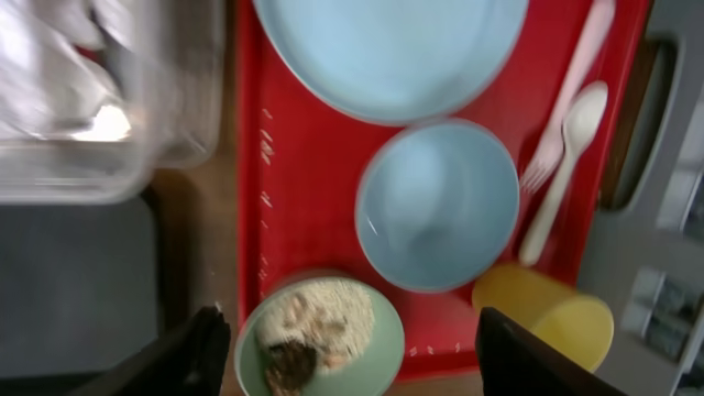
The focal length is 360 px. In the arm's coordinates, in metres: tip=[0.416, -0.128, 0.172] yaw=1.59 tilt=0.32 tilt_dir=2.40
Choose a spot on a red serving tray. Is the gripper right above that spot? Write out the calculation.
Red serving tray: pixel (299, 183)
Where the gripper would land: (297, 193)
Gap right in the image ≈ 0.002 m
Gap up in the image ≈ 0.007 m
Image right, in the arm's axes = (cos(yaw), sin(yaw)) = (cos(1.59), sin(1.59)) = (-0.019, 1.000)
Image up, in the arm's axes = (-sin(yaw), cos(yaw)) = (-1.000, -0.019)
Move = gap right · image right + gap up · image up = 0.002 · (-0.019, 1.000) + 0.007 · (-1.000, -0.019) = (-0.007, 0.002) m
New position = tip + move = (0.416, -0.128) + (-0.007, 0.002) = (0.409, -0.126) m
Distance to move = √((-0.007)² + 0.002²) = 0.007 m
Lined up (within 0.02 m)? 0.007 < 0.02, so yes
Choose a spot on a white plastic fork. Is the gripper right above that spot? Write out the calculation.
White plastic fork: pixel (600, 18)
Where the gripper would land: (297, 193)
Gap right in the image ≈ 0.234 m
Gap up in the image ≈ 0.132 m
Image right, in the arm's axes = (cos(yaw), sin(yaw)) = (cos(1.59), sin(1.59)) = (-0.019, 1.000)
Image up, in the arm's axes = (-sin(yaw), cos(yaw)) = (-1.000, -0.019)
Move = gap right · image right + gap up · image up = 0.234 · (-0.019, 1.000) + 0.132 · (-1.000, -0.019) = (-0.136, 0.231) m
New position = tip + move = (0.416, -0.128) + (-0.136, 0.231) = (0.280, 0.103) m
Distance to move = √((-0.136)² + 0.231²) = 0.268 m
Lined up (within 0.02 m)? 0.268 ≥ 0.02, so no
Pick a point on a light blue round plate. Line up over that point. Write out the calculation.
Light blue round plate: pixel (397, 59)
Where the gripper would land: (297, 193)
Gap right in the image ≈ 0.072 m
Gap up in the image ≈ 0.095 m
Image right, in the arm's axes = (cos(yaw), sin(yaw)) = (cos(1.59), sin(1.59)) = (-0.019, 1.000)
Image up, in the arm's axes = (-sin(yaw), cos(yaw)) = (-1.000, -0.019)
Move = gap right · image right + gap up · image up = 0.072 · (-0.019, 1.000) + 0.095 · (-1.000, -0.019) = (-0.096, 0.070) m
New position = tip + move = (0.416, -0.128) + (-0.096, 0.070) = (0.320, -0.058) m
Distance to move = √((-0.096)² + 0.070²) = 0.119 m
Already lined up (within 0.02 m)? 0.119 ≥ 0.02, so no
